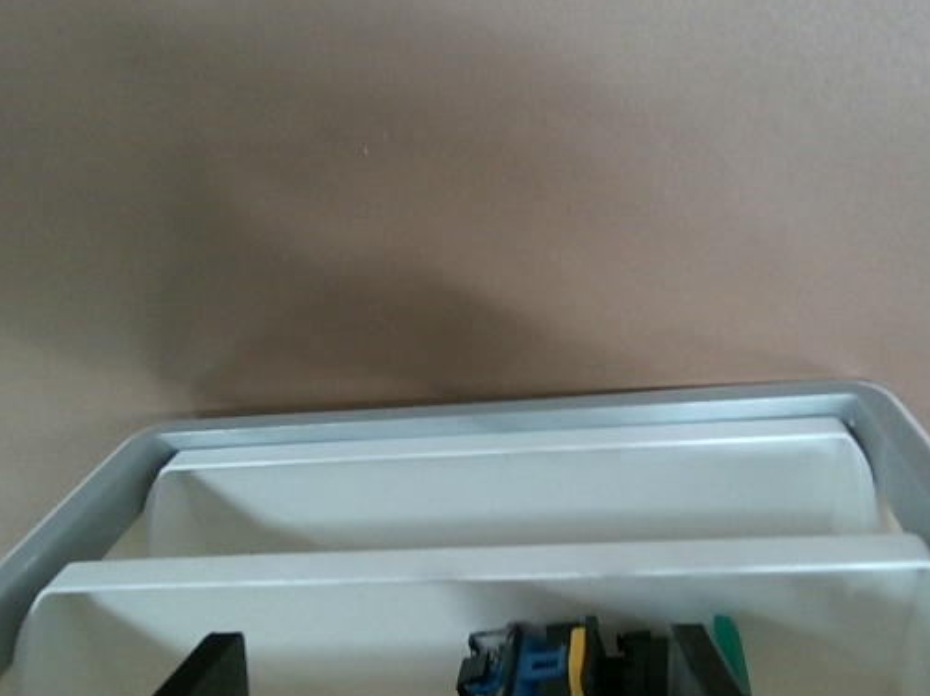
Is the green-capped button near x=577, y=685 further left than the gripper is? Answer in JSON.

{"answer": false}

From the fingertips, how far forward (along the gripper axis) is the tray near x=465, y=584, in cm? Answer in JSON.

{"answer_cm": 3.0}

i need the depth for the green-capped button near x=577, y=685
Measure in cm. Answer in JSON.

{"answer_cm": 17.8}

